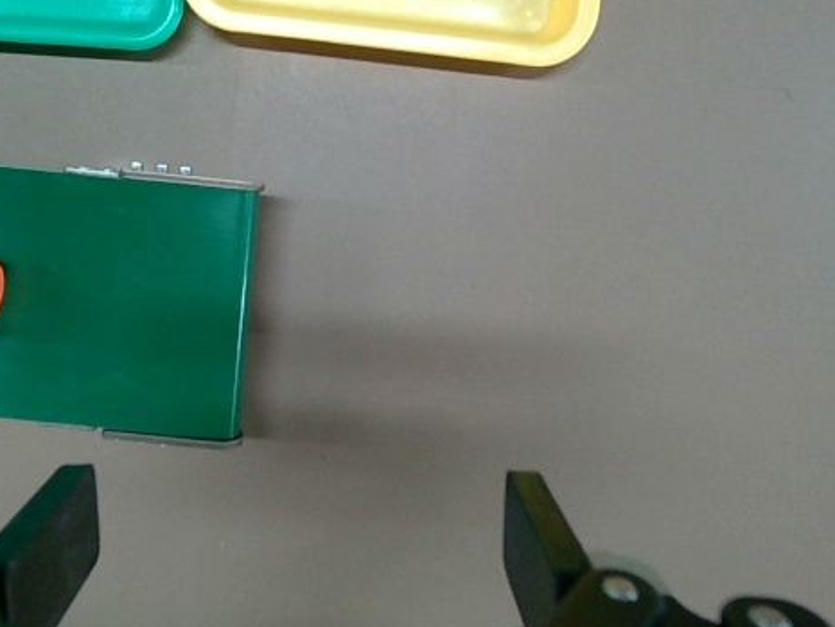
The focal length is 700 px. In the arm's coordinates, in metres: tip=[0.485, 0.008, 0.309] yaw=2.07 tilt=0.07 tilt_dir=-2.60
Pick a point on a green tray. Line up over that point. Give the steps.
Green tray: at (119, 331)
Spot straight below the gripper: (334, 300)
Error right in the image ≈ -0.126 m
Error up in the image ≈ -0.008 m
Image right, in the arm's axes = (cos(yaw), sin(yaw)) = (cos(2.07), sin(2.07)) = (-0.479, 0.878)
Image up, in the arm's axes = (-sin(yaw), cos(yaw)) = (-0.878, -0.479)
Move = error right × image right + error up × image up = -0.126 × (-0.479, 0.878) + (-0.008) × (-0.878, -0.479) = (0.067, -0.107) m
New position = tip + move = (0.485, 0.008) + (0.067, -0.107) = (0.552, -0.099) m
Length of the move = √(0.067² + (-0.107)²) = 0.126 m
Already lined up (within 0.02 m)? 0.126 ≥ 0.02, so no
